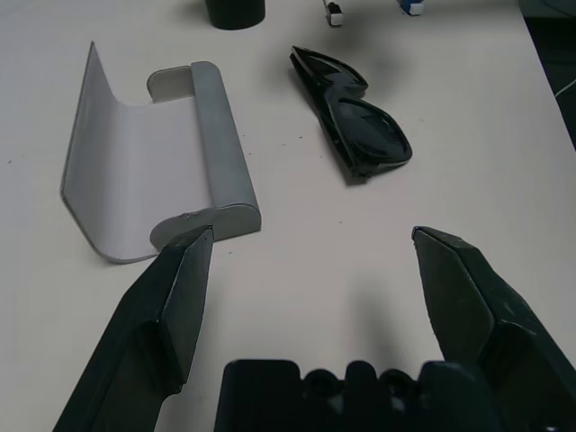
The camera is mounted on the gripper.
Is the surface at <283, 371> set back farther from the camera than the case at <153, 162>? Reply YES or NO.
NO

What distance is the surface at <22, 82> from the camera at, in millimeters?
322 millimeters

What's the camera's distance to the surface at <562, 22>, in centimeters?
184.8 centimeters

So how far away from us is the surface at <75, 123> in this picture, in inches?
7.2 inches

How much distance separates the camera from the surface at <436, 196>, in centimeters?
19.9 centimeters

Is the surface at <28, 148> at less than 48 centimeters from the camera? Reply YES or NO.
YES

